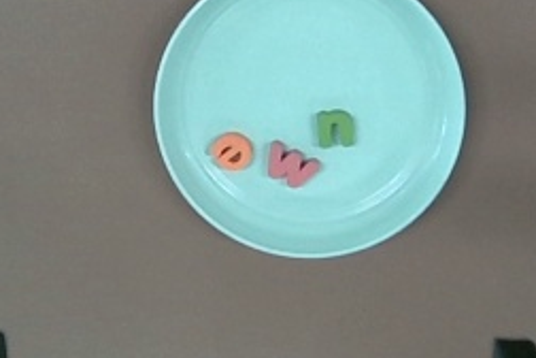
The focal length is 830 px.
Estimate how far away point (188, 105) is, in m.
0.541
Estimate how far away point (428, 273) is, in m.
0.570
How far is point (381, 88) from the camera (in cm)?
53.7
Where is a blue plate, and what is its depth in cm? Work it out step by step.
Location: (294, 41)
Opposite edges: (154, 108), (464, 108)
Size in pixels = 464 − 154 = 310 px
True size ≈ 19.7 cm
Depth = focal length × true size / size in pixels = 830 × 19.7 / 310 = 52.7 cm
